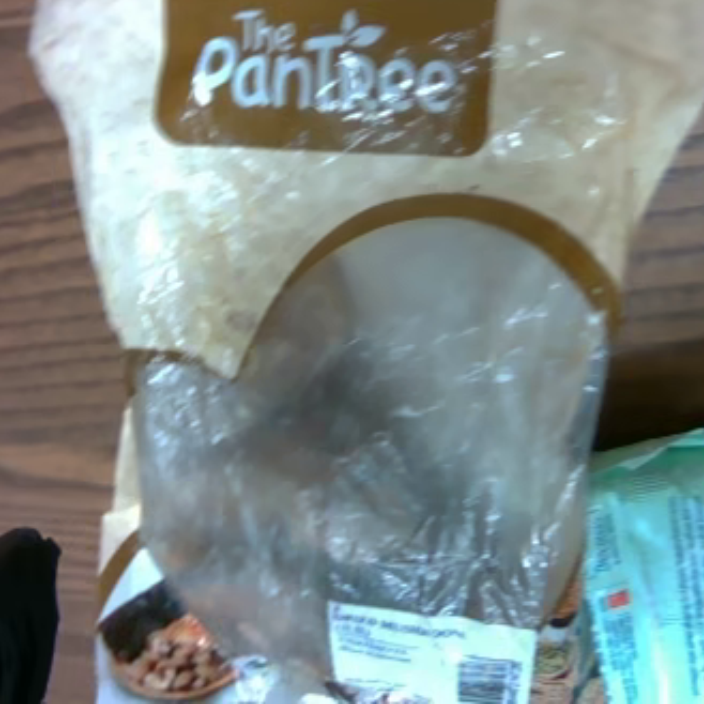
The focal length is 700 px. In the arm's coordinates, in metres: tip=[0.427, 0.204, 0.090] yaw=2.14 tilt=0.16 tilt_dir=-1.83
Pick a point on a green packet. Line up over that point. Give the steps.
Green packet: at (700, 491)
Spot straight below the gripper: (450, 409)
Gap right in the picture: about 0.057 m
Gap up in the picture: about -0.026 m
Picture right, in the arm's axes = (cos(yaw), sin(yaw)) = (cos(2.14), sin(2.14)) = (-0.539, 0.842)
Picture up, in the arm's axes = (-sin(yaw), cos(yaw)) = (-0.842, -0.539)
Move = gap right * picture right + gap up * picture up = 0.057 * (-0.539, 0.842) + (-0.026) * (-0.842, -0.539) = (-0.009, 0.062) m
Target = tip + move = (0.427, 0.204) + (-0.009, 0.062) = (0.418, 0.266) m
Distance to move = sqrt((-0.009)^2 + 0.062^2) = 0.063 m
Lined up before the move (within 0.02 m)? 0.063 >= 0.02, so no
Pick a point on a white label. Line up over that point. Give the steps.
White label: at (450, 660)
Spot straight below the gripper: (450, 409)
Gap right in the picture: about 0.001 m
Gap up in the picture: about -0.066 m
Picture right, in the arm's axes = (cos(yaw), sin(yaw)) = (cos(2.14), sin(2.14)) = (-0.539, 0.842)
Picture up, in the arm's axes = (-sin(yaw), cos(yaw)) = (-0.842, -0.539)
Move = gap right * picture right + gap up * picture up = 0.001 * (-0.539, 0.842) + (-0.066) * (-0.842, -0.539) = (0.055, 0.036) m
Target = tip + move = (0.427, 0.204) + (0.055, 0.036) = (0.482, 0.240) m
Distance to move = sqrt(0.055^2 + 0.036^2) = 0.066 m
Lined up before the move (within 0.02 m)? 0.066 >= 0.02, so no
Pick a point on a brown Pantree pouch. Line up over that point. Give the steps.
Brown Pantree pouch: at (377, 112)
Spot straight below the gripper: (450, 409)
Gap right in the picture: about -0.016 m
Gap up in the picture: about 0.059 m
Picture right, in the arm's axes = (cos(yaw), sin(yaw)) = (cos(2.14), sin(2.14)) = (-0.539, 0.842)
Picture up, in the arm's axes = (-sin(yaw), cos(yaw)) = (-0.842, -0.539)
Move = gap right * picture right + gap up * picture up = -0.016 * (-0.539, 0.842) + 0.059 * (-0.842, -0.539) = (-0.041, -0.045) m
Target = tip + move = (0.427, 0.204) + (-0.041, -0.045) = (0.386, 0.159) m
Distance to move = sqrt((-0.041)^2 + (-0.045)^2) = 0.061 m
Lined up before the move (within 0.02 m)? 0.061 >= 0.02, so no
